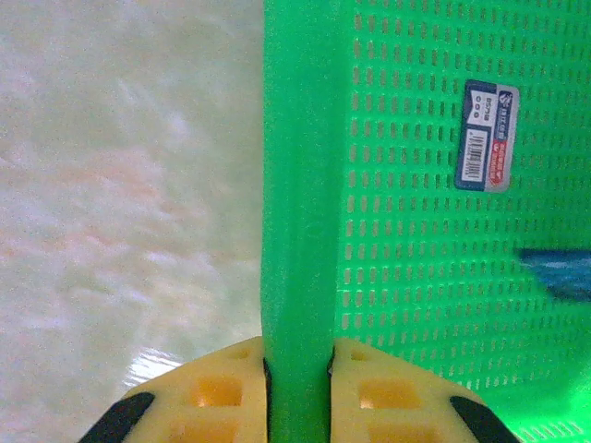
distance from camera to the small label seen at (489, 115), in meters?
0.177 meters

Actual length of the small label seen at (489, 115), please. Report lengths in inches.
2.0 inches

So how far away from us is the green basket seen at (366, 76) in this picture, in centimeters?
16.1 centimeters

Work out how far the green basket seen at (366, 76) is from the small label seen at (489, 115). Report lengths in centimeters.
6.8 centimeters

